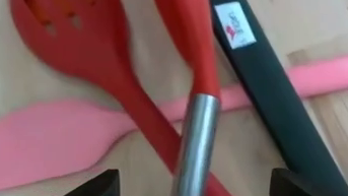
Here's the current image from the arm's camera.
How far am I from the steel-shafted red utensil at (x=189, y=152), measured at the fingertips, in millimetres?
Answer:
19 mm
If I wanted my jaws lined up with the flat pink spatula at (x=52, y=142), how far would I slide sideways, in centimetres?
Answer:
7 cm to the left
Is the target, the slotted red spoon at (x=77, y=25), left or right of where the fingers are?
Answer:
left
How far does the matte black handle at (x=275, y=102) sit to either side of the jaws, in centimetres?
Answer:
4 cm to the right
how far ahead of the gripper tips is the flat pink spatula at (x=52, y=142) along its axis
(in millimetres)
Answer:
54 mm
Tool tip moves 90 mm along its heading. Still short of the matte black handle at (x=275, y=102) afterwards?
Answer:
no
